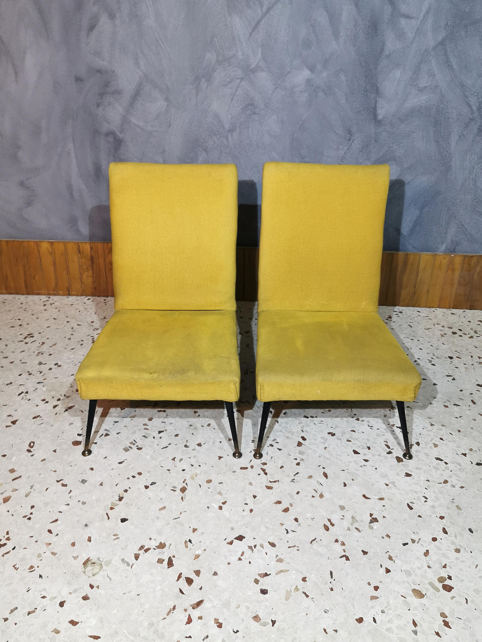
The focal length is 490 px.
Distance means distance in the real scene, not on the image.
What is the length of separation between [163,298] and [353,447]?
948 mm

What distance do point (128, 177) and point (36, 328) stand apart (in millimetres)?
1108

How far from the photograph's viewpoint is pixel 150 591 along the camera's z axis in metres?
1.33

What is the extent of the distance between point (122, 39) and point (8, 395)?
174 centimetres

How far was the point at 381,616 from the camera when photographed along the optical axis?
4.18 feet

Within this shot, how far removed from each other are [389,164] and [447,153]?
0.95 feet

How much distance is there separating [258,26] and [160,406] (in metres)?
1.80

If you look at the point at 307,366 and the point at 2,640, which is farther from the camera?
the point at 307,366

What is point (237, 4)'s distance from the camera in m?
2.27

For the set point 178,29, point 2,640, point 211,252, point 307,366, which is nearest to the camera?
point 2,640

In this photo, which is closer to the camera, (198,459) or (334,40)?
(198,459)

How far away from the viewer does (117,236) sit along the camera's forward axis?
6.47 feet

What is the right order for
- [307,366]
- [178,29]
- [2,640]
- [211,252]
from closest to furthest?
[2,640] → [307,366] → [211,252] → [178,29]

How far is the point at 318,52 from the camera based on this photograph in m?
2.34

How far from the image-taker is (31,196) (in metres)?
2.74

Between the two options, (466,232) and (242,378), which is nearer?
(242,378)

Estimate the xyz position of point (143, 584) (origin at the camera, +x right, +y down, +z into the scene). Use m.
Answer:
(-0.27, 0.72, 1.34)

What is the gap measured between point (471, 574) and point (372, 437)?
23.1 inches

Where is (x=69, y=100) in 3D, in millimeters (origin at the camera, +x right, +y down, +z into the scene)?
(-877, -1129, 2514)

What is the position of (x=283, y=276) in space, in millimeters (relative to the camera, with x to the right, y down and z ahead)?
(173, -182, 2006)

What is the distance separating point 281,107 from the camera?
96.2 inches

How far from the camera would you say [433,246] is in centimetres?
272

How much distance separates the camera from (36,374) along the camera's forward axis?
87.5 inches
